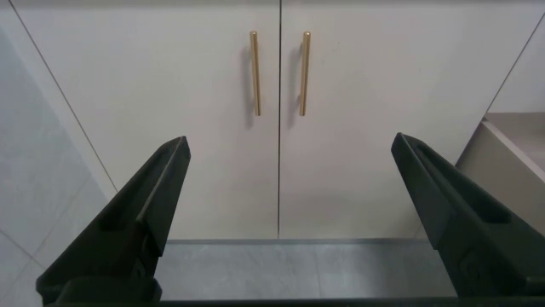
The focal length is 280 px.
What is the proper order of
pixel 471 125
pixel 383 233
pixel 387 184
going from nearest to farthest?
pixel 471 125 → pixel 387 184 → pixel 383 233

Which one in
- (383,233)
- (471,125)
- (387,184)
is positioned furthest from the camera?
(383,233)

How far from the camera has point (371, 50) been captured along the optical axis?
0.430m

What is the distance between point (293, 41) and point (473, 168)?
1.622ft

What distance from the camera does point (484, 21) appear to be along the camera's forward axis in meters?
0.403

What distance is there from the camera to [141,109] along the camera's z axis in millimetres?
502

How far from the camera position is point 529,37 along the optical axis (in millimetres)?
421

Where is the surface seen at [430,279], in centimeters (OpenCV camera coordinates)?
(46.7, 36.3, 81.3)

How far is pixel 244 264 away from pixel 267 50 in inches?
25.44

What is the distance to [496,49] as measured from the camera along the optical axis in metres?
0.431

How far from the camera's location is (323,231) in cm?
75.0

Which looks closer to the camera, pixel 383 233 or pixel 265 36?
pixel 265 36

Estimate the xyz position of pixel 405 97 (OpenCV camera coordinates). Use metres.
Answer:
(0.233, -0.101, 0.484)

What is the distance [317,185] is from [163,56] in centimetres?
40.0

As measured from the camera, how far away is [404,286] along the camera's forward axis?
0.799 m

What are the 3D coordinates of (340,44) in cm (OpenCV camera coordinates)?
(10.4, -16.8, 42.3)

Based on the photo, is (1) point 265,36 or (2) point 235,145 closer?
(1) point 265,36

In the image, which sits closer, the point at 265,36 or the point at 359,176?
the point at 265,36

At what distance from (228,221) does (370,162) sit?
0.379 m

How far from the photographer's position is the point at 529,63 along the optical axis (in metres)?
0.448

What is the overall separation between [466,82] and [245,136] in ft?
1.292

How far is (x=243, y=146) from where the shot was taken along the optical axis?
1.820ft

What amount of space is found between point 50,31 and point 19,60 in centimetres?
8.3
